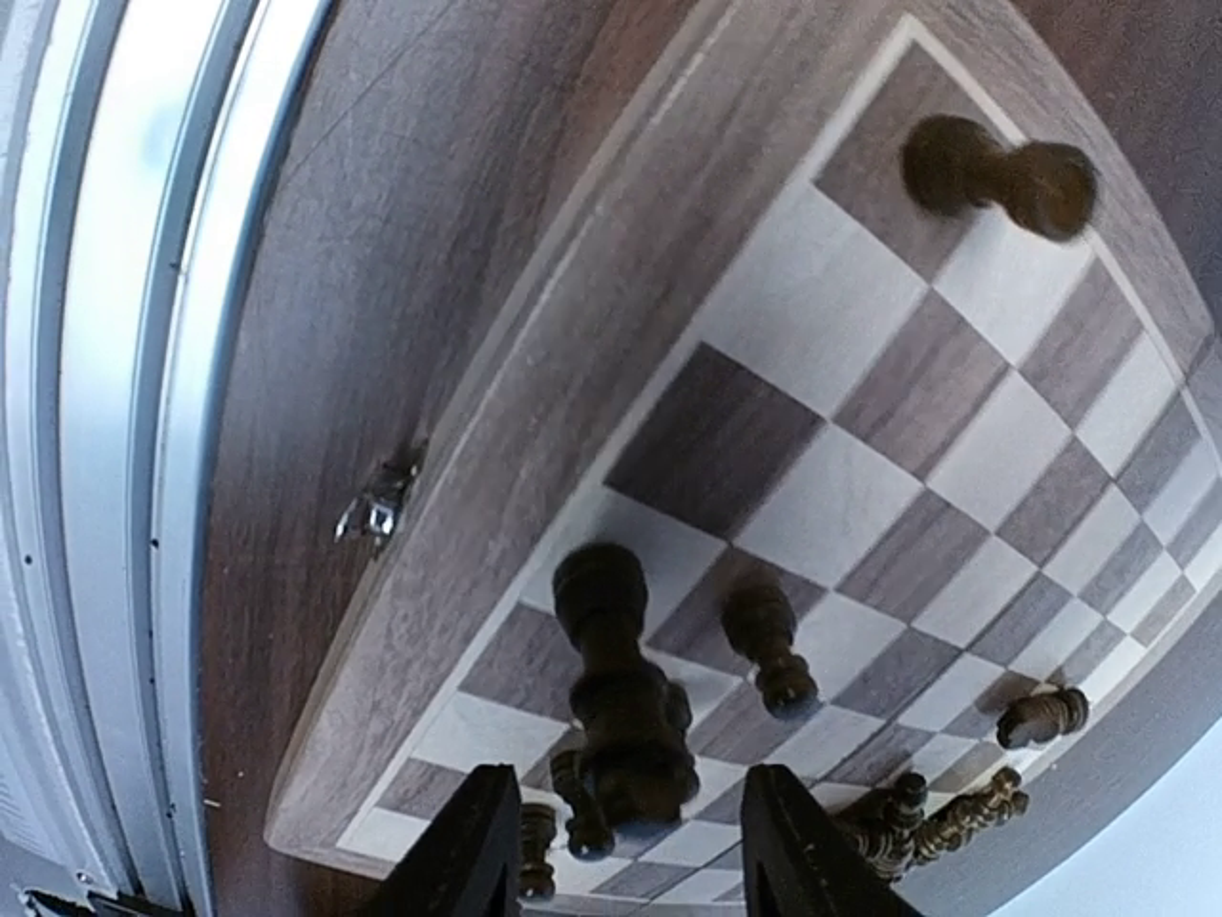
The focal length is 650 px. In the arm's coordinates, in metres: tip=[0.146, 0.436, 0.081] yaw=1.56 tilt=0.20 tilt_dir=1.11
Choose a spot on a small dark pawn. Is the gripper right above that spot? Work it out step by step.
Small dark pawn: pixel (757, 616)
Going straight down, the gripper lands at: (577, 554)
Error right in the picture ≈ 0.033 m
Error up in the picture ≈ 0.001 m
Picture right, in the arm's axes = (cos(yaw), sin(yaw)) = (cos(1.56), sin(1.56)) = (0.011, 1.000)
Picture up, in the arm's axes = (-sin(yaw), cos(yaw)) = (-1.000, 0.011)
Move = error right · picture right + error up · picture up = 0.033 · (0.011, 1.000) + 0.001 · (-1.000, 0.011) = (-0.001, 0.033) m
Goal = tip + move = (0.146, 0.436) + (-0.001, 0.033) = (0.145, 0.469) m
Distance to move = √((-0.001)² + 0.033²) = 0.033 m
Lined up (within 0.02 m)? 0.033 ≥ 0.02, so no
